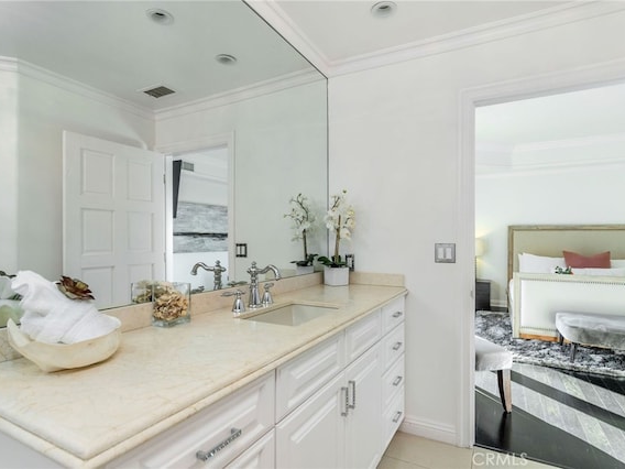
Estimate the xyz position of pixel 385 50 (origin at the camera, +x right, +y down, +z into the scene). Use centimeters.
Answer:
(48, -119, 220)

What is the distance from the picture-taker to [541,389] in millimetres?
2688

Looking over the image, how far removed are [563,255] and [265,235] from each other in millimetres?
4732

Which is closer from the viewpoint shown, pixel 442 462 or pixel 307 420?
pixel 307 420

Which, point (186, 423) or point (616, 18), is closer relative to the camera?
point (186, 423)

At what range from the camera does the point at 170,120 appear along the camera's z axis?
4.71 feet

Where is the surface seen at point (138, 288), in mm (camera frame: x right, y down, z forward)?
(-650, 204, 1285)

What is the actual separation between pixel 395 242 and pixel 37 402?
1904 mm

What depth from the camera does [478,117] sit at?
3.81 m

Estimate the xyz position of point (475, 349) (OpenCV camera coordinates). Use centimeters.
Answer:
(111, 78, 228)

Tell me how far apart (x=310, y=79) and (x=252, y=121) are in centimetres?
62

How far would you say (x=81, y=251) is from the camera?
1124 millimetres

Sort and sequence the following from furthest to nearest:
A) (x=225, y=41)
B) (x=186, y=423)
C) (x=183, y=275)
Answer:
(x=225, y=41), (x=183, y=275), (x=186, y=423)

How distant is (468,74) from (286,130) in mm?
1164

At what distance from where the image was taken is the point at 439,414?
2067 millimetres

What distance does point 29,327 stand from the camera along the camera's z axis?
0.85 m

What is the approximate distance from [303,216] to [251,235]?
51cm

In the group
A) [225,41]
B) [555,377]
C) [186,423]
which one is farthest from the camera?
[555,377]

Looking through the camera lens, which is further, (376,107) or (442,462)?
(376,107)

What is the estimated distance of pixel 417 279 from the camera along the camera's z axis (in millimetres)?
2151

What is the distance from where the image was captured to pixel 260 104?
6.86ft

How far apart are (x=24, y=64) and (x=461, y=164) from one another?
2.00 metres

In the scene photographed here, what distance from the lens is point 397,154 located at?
221 centimetres
